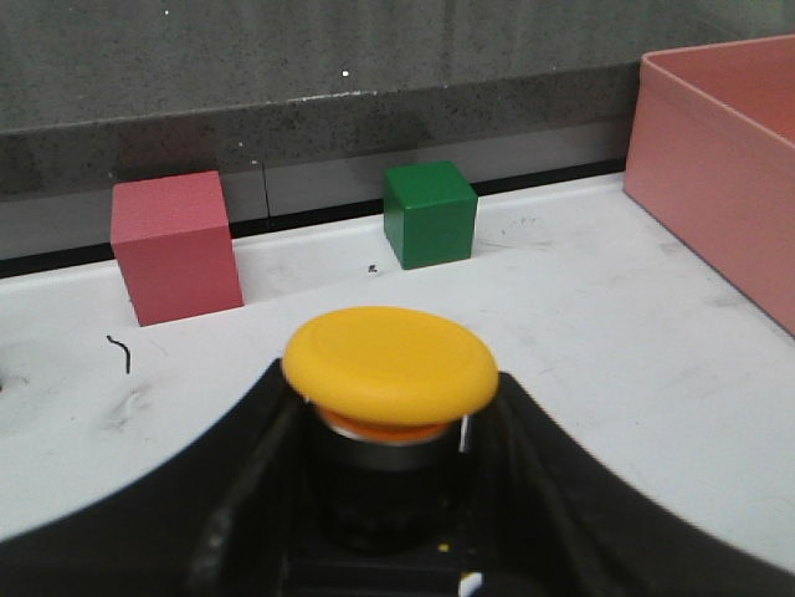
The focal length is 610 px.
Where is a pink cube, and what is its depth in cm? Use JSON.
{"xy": [169, 229], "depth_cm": 32.7}
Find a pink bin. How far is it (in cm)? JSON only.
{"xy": [711, 164], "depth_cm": 37.9}
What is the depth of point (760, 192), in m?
0.349
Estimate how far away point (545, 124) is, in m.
0.445
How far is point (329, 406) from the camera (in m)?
0.098
